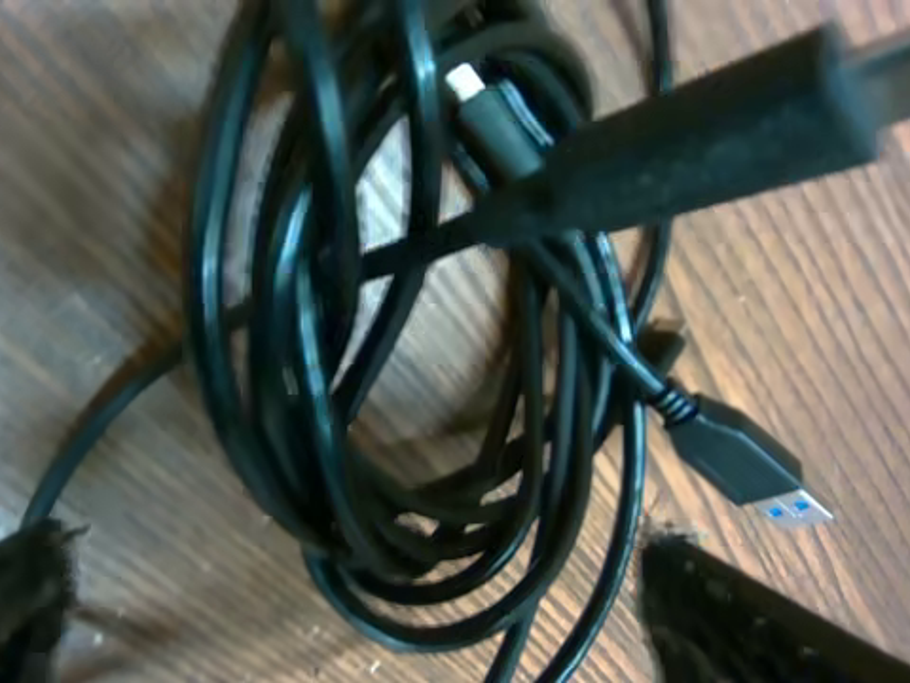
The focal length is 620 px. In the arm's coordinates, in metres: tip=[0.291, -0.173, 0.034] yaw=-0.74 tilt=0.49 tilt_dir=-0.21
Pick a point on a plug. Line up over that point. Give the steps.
Plug: pixel (744, 458)
Spot straight below the gripper: (322, 514)
Offset right in the image ≈ 0.118 m
Offset up in the image ≈ -0.009 m, after correcting for the viewing angle (in raw pixels, the point is above the landing spot)
Image right, in the arm's axes = (cos(yaw), sin(yaw)) = (cos(-0.74), sin(-0.74)) = (0.738, -0.674)
Image up, in the arm's axes = (-sin(yaw), cos(yaw)) = (0.674, 0.738)
Move = offset right × image right + offset up × image up = 0.118 × (0.738, -0.674) + (-0.009) × (0.674, 0.738) = (0.081, -0.086) m
Goal = tip + move = (0.291, -0.173) + (0.081, -0.086) = (0.372, -0.259) m
Distance to move = √(0.081² + (-0.086)²) = 0.118 m
Lined up before the move (within 0.02 m)? 0.118 ≥ 0.02, so no
